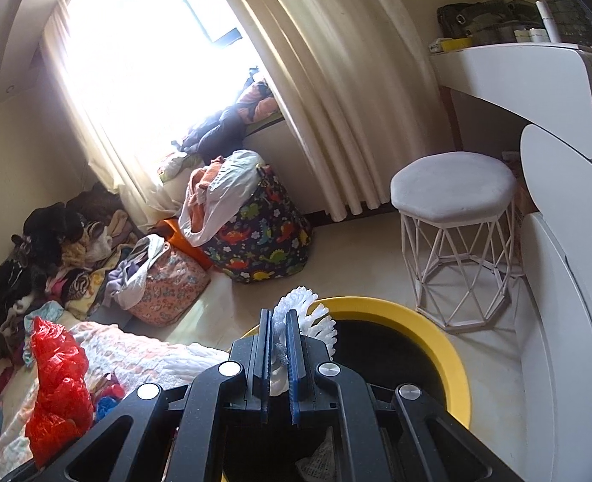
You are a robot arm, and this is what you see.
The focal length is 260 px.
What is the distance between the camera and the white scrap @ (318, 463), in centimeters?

About 28.8 cm

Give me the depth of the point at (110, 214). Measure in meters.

About 1.544 m

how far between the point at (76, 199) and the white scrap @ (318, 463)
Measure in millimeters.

About 2201 mm

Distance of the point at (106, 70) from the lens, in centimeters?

About 126.7 cm

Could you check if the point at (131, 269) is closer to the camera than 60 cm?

No

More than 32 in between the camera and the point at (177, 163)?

Yes

